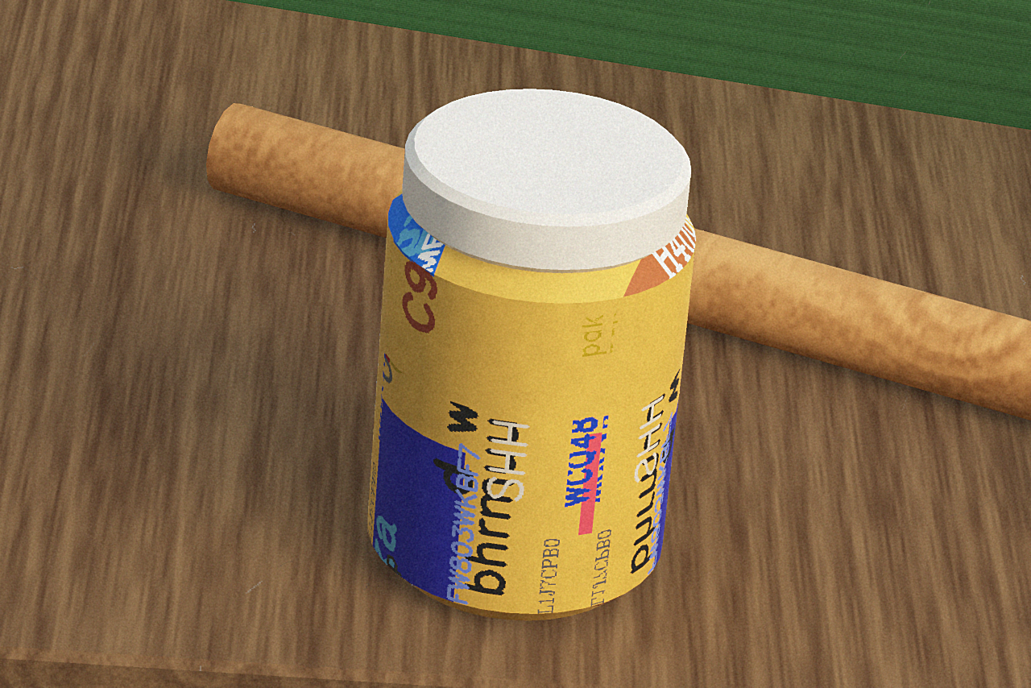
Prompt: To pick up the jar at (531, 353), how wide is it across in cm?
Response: 7.0 centimeters

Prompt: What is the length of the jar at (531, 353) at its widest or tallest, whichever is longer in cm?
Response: 12.4 centimeters

